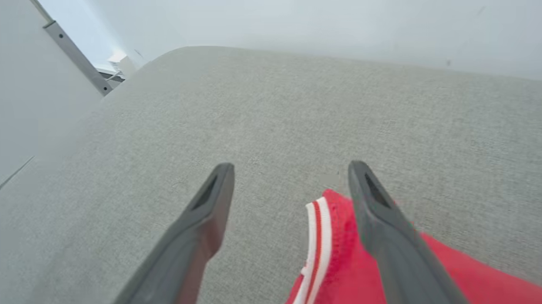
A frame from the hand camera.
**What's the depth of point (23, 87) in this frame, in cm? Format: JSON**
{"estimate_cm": 100.0}

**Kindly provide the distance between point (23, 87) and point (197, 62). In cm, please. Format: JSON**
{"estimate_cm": 83.4}

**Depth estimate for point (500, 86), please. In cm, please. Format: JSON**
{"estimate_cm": 28.0}

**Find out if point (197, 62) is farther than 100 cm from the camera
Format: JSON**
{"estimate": false}

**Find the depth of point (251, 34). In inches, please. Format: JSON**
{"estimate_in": 26.9}

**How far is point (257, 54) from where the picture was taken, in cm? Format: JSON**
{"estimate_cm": 46.8}

